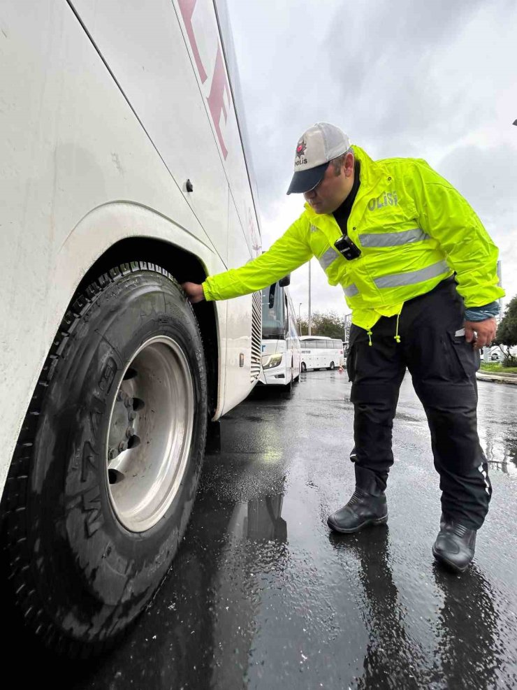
The segment joining the yellow high-visibility jacket at pixel 387,242 and the wheel rim at pixel 149,433 has a length of 96 cm.
The segment joining the police officer at pixel 396,314 and the white baseball cap at pixel 316,155 has a length of 58 cm.
The segment joining the black cargo pant at pixel 434,391 and the black shoe at pixel 359,512 has a length of 52 cm.
The true width of the black cargo pant is 41 cm.
Based on the photo, the length of the yellow high-visibility jacket is estimated at 92 cm.
The black shoe at pixel 359,512 has a width of 13 cm.
